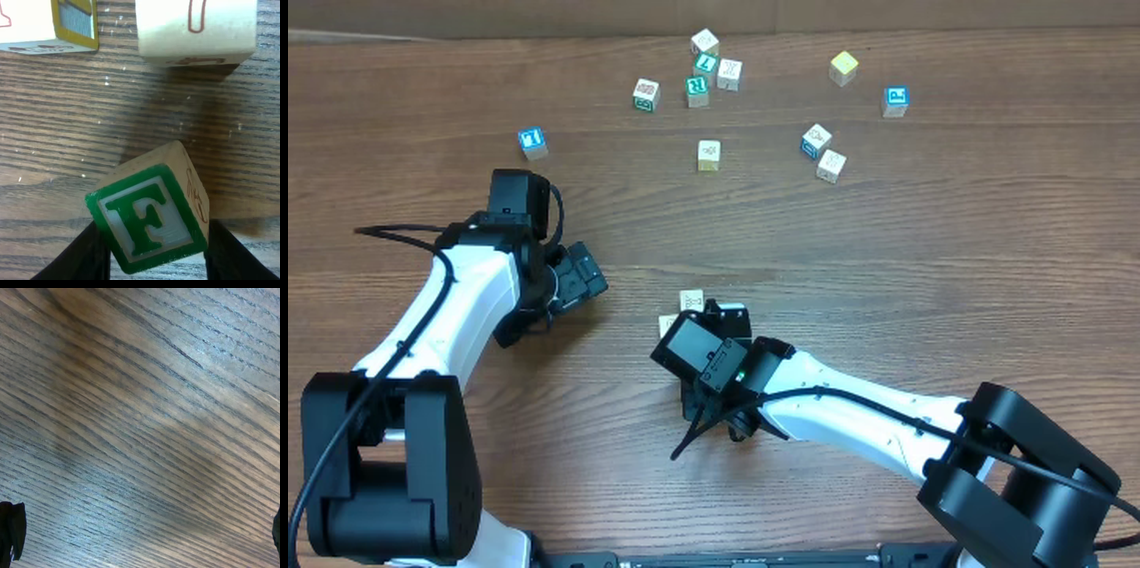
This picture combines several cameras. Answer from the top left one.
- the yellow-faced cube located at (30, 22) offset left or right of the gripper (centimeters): left: 4
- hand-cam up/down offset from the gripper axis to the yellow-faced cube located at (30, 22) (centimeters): up: 7
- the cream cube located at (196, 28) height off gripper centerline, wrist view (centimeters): up: 7
